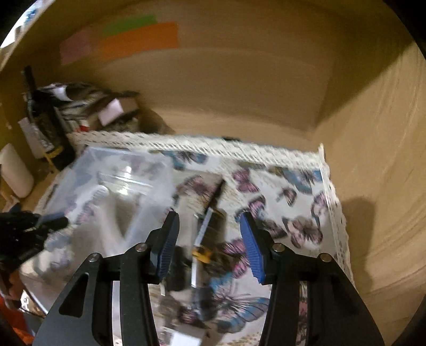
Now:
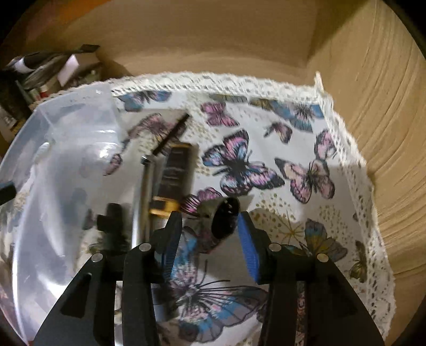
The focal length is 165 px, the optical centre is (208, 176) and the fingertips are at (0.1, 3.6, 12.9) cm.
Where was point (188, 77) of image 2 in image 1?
[221, 144]
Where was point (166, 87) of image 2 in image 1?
[203, 150]
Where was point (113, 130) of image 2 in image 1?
[161, 183]
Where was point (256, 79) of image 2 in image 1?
[273, 148]
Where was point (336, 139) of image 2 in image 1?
[329, 199]
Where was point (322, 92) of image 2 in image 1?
[323, 161]
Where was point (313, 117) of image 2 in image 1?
[314, 181]
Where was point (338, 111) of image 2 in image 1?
[331, 180]
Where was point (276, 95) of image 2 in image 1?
[288, 162]
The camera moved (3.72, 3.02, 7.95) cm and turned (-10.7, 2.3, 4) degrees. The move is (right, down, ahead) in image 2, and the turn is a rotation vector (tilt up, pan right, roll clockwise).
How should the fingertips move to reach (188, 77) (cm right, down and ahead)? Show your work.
In image 1: (221, 144)
Lens distortion: too large to triangulate
Estimated depth ≈ 21.7 cm
Right of the camera ≈ -3.0 cm
Down from the camera ≈ -15.2 cm
Offset = (right, down, depth) − fingertips = (-3.0, -15.2, 21.7) − (0.1, 3.6, 12.9) = (-3.1, -18.8, 8.8) cm
Is that point where the fingertips would close? no
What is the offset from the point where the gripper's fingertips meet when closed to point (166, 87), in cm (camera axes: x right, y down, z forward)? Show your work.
In image 1: (203, 150)
Lens distortion: too large to triangulate
Estimated depth ≈ 22.4 cm
Right of the camera ≈ -6.6 cm
Down from the camera ≈ -13.8 cm
Offset = (right, down, depth) − fingertips = (-6.6, -13.8, 22.4) − (0.1, 3.6, 12.9) = (-6.7, -17.4, 9.5) cm
Is that point where the fingertips would close? no
